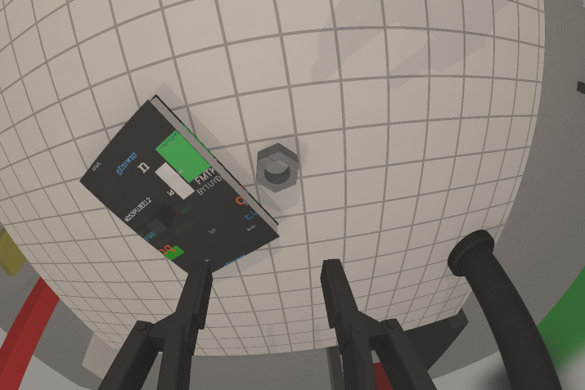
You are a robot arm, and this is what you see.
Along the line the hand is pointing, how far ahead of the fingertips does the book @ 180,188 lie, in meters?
Roughly 0.127 m.
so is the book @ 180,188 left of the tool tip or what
yes
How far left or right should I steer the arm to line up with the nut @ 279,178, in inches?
Best guess: 0.6 in right.
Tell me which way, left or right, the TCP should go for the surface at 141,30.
For the surface at 141,30, it's left.
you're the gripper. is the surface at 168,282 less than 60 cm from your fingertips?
yes
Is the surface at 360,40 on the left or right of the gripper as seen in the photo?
Pretty sure it's right.
